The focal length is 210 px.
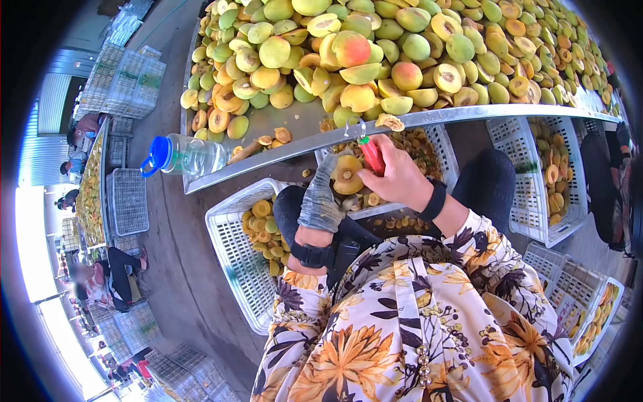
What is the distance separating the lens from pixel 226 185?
957 millimetres

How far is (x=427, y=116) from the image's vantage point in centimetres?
32.1

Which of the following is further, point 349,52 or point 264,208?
point 264,208

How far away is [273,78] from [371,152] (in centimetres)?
27.4

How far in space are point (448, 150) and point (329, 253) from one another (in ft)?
1.304

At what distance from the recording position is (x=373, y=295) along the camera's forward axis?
0.883 feet

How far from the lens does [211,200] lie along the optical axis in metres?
1.004

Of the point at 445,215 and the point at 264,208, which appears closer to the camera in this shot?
the point at 445,215

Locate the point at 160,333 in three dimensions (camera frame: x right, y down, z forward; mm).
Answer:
(-1905, 1412, 1362)

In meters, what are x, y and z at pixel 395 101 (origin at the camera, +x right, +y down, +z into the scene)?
(0.110, -0.182, 0.309)

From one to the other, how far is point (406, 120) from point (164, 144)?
18.48 inches

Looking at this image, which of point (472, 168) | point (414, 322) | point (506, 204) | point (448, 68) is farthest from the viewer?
point (472, 168)

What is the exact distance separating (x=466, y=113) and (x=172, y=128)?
65.63 inches

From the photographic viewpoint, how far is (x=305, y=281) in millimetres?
309

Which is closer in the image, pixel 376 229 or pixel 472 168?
pixel 472 168

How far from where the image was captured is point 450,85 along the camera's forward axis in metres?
0.291

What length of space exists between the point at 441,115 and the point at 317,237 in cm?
31.1

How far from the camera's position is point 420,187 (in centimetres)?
25.6

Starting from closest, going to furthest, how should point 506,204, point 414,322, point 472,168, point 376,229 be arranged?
point 414,322 → point 506,204 → point 472,168 → point 376,229

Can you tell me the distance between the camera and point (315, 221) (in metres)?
0.305

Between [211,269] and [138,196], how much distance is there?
0.939m

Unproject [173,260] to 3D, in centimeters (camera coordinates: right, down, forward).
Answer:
(-115.3, 38.4, 115.0)

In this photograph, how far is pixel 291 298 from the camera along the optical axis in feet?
1.005
